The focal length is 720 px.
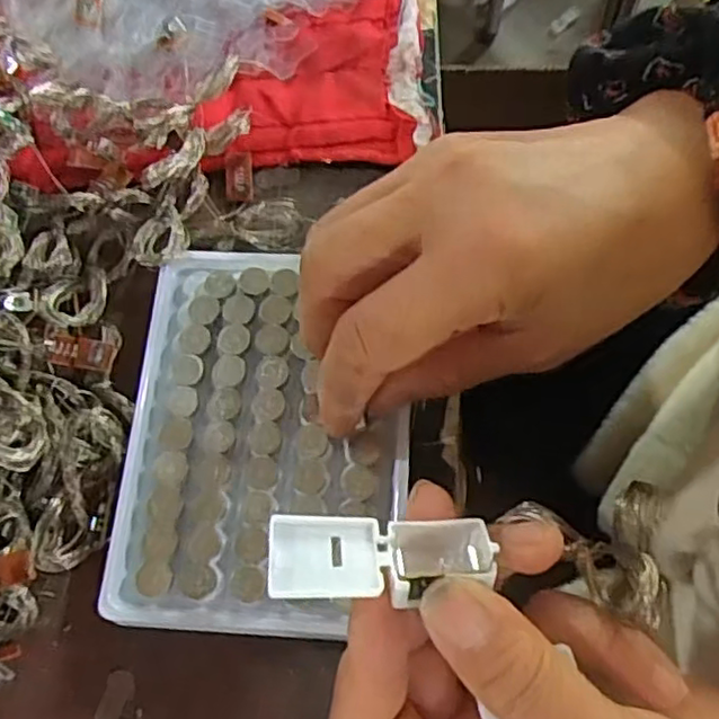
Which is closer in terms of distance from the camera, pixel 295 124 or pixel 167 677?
pixel 167 677

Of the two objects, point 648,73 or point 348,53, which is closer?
point 648,73

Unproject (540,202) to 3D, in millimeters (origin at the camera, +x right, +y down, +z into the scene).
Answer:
(46, -40, 185)

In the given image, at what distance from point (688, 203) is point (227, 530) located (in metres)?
0.170

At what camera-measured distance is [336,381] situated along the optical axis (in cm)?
20.5

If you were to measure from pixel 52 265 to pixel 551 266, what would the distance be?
19.1 centimetres

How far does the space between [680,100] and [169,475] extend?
7.80 inches

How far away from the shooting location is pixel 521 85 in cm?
82.6

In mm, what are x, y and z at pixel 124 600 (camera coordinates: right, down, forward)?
(-75, 77, 231)

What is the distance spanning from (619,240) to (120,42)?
9.48 inches

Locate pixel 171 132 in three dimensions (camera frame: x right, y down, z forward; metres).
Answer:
(-0.073, -0.089, 0.282)

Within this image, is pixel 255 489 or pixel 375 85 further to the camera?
pixel 375 85

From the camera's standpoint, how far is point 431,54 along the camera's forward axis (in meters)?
0.321

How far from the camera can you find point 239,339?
253 mm

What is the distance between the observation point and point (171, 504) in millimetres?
234

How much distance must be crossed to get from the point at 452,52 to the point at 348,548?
121.0 centimetres

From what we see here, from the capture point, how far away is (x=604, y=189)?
0.194 meters

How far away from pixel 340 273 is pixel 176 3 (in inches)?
7.72

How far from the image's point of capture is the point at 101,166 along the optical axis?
0.294m

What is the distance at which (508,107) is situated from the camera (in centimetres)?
83.4

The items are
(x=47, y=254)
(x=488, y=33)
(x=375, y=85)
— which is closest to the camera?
(x=47, y=254)

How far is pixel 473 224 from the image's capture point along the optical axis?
0.182 m

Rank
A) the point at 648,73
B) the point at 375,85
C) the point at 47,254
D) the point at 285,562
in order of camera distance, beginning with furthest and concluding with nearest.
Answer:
the point at 375,85
the point at 47,254
the point at 648,73
the point at 285,562
